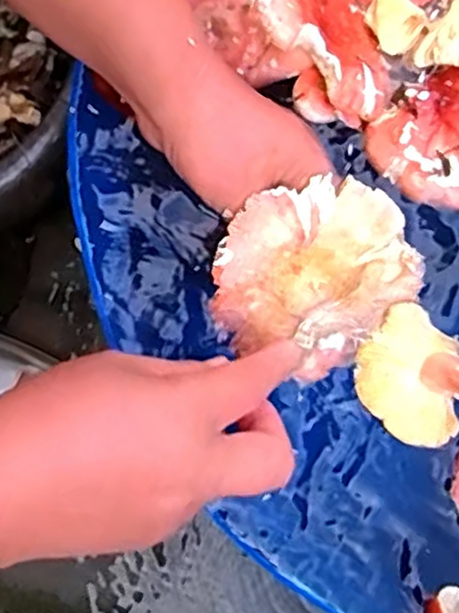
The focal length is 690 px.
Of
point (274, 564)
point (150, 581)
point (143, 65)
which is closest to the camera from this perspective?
point (143, 65)

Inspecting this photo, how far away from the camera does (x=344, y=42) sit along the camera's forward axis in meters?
0.364

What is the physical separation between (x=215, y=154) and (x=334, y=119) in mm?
80

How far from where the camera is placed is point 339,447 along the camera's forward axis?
1.171 feet

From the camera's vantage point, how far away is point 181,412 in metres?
0.283

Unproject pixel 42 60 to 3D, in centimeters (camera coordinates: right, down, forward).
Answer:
(-15.5, -20.4, 56.7)

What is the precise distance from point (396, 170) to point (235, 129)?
0.096 metres

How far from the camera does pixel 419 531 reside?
353mm

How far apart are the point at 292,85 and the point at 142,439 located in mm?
219

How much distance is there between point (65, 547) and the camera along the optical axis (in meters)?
0.295

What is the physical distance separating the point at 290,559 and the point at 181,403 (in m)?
0.122

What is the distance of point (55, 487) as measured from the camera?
267 mm

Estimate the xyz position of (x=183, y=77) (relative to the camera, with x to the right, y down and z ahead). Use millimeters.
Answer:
(-22, -110, 325)

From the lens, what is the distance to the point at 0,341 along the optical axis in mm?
555

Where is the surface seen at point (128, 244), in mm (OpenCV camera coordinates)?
(-54, -34, 375)

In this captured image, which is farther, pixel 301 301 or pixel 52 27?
pixel 301 301

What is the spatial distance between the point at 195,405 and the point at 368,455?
0.114 metres

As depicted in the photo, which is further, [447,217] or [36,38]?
[36,38]

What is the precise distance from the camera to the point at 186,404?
0.936ft

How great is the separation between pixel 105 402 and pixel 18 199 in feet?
0.945

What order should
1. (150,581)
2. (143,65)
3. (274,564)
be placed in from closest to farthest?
(143,65) < (274,564) < (150,581)

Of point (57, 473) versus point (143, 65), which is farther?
point (143, 65)

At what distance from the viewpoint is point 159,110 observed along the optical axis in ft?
1.107
